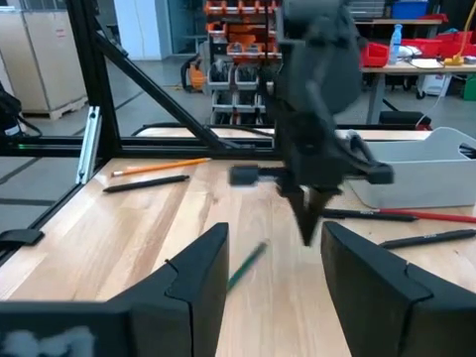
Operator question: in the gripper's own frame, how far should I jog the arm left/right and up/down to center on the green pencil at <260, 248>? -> Right by 10 millimeters and down by 167 millimeters
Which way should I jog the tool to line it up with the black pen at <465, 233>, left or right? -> Right
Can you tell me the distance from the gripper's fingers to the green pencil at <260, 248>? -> About 304 millimeters
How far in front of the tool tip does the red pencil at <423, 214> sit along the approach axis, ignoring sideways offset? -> About 314 millimeters
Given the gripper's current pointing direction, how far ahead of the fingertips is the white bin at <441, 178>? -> About 327 millimeters
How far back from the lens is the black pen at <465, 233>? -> About 417 millimeters
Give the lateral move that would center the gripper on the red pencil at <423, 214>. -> Right by 246 millimeters
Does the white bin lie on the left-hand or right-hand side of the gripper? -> Right
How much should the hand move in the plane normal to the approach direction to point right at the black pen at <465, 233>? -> Right by 280 millimeters and down by 156 millimeters
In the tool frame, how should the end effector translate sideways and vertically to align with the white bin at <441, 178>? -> Right by 269 millimeters and down by 101 millimeters
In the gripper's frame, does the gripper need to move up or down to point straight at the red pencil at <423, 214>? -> Down
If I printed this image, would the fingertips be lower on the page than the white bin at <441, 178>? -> Yes
